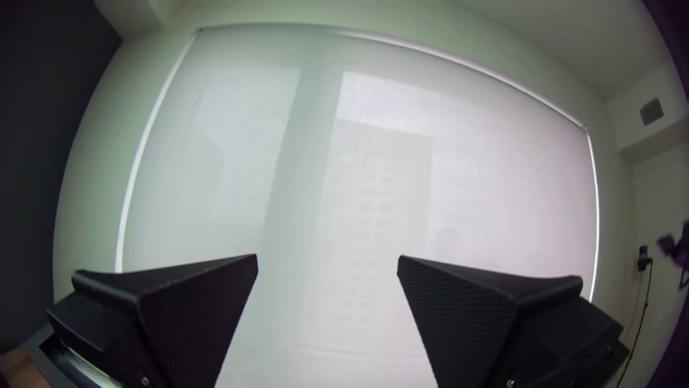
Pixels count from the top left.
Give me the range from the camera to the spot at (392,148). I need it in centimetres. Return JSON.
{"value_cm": 61.4}

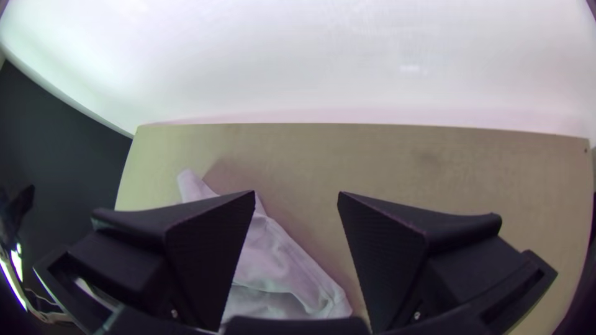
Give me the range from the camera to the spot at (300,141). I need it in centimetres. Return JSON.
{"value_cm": 27.9}

